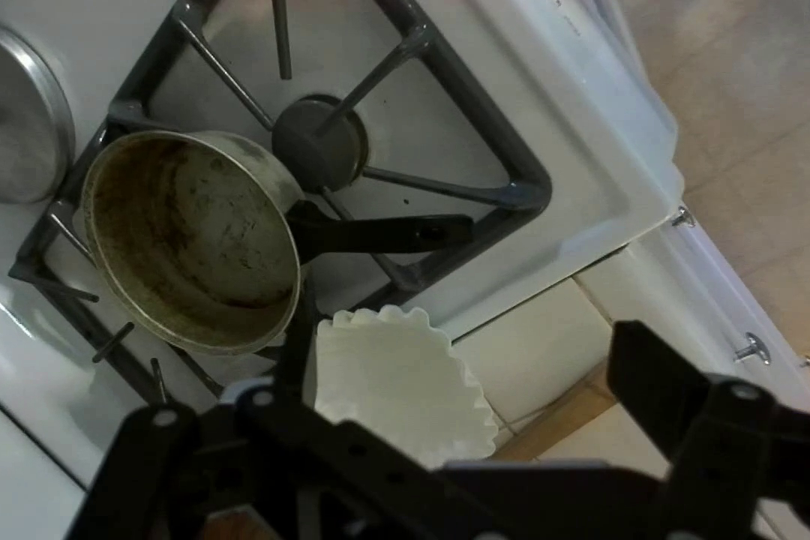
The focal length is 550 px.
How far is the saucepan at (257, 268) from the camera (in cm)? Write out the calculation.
Actual size ~ 13.9 cm
Opposite edges: (227, 354), (291, 174)
Size in the image = sqrt((291 - 227)**2 + (354 - 174)**2) = 191 px
Distance from the camera = focal length * actual size / size in the image = 550 * 13.9 / 191 = 40.0 cm
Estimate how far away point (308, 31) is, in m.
0.37
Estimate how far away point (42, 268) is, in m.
0.56
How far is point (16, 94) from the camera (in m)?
0.45
